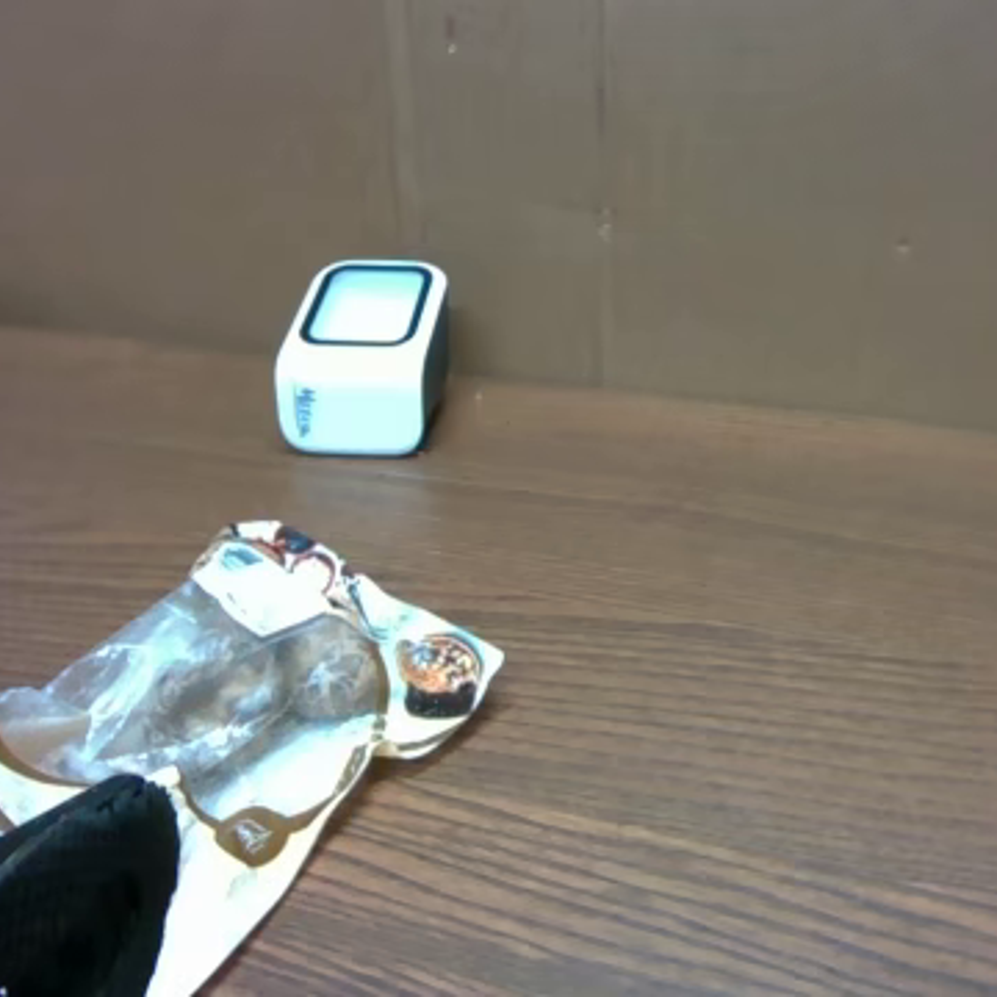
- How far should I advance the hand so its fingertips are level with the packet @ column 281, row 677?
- 19.8 centimetres in the pointing direction.
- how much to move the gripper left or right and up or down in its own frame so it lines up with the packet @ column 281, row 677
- Go 12.1 centimetres left and 12.6 centimetres down.
